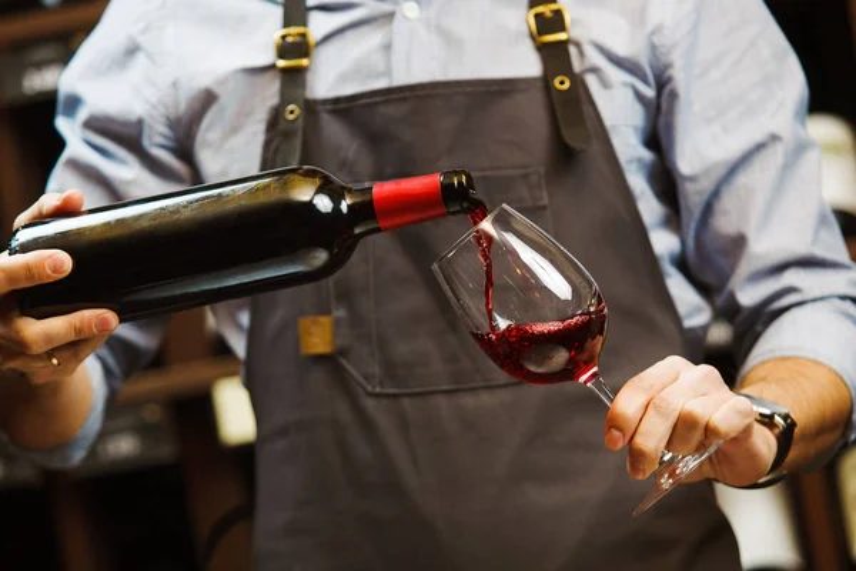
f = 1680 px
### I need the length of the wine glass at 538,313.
7.9 in

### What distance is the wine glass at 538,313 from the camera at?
40.7 in

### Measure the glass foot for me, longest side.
2.7 in

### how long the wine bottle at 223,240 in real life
11.8 in

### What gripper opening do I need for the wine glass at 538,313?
3.1 in

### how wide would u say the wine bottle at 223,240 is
2.9 in

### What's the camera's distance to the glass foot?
40.8 in

